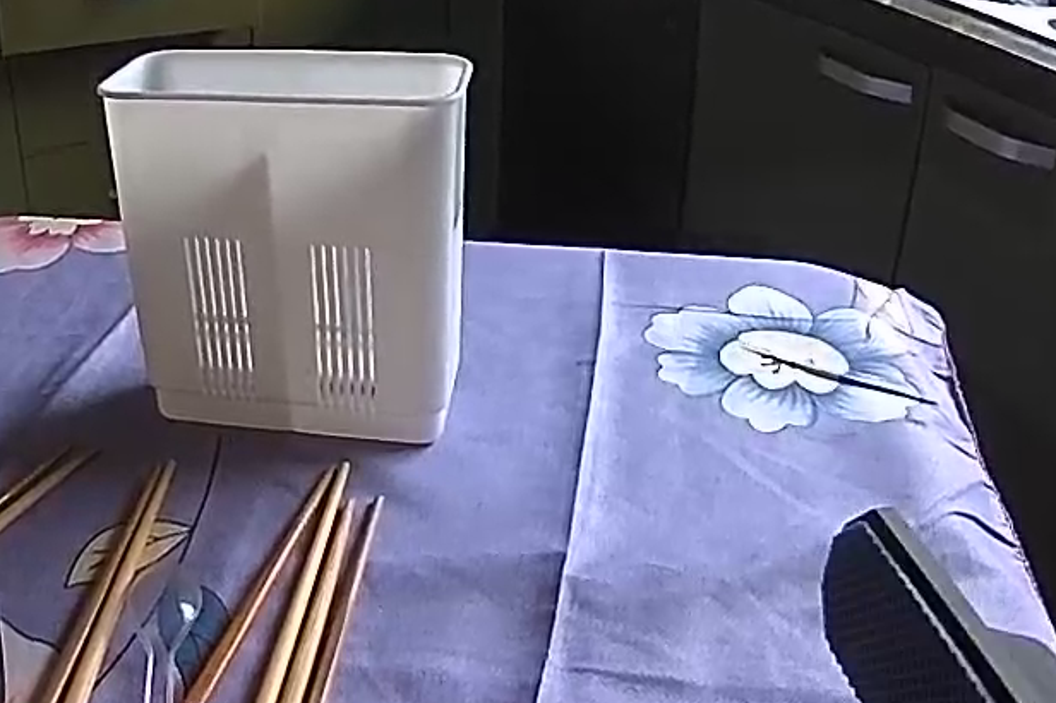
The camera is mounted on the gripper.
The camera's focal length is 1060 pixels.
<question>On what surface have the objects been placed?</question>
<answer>A table with a purple floral tablecloth</answer>
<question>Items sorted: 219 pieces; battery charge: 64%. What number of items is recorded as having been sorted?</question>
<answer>The record states that 219 pieces have been sorted.</answer>
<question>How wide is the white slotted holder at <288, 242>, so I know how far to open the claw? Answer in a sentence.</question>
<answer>Measured across, the white slotted holder at <288, 242> comes to 5.5 inches.</answer>
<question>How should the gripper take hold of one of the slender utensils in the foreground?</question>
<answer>It should close gently around the middle of a single chopstick, taking care not to disturb the others beside it.</answer>
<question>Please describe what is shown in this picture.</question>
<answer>A white slotted plastic container stands on a table covered with a purple floral cloth, with several wooden chopsticks lying in front of it and dark cabinets behind.</answer>
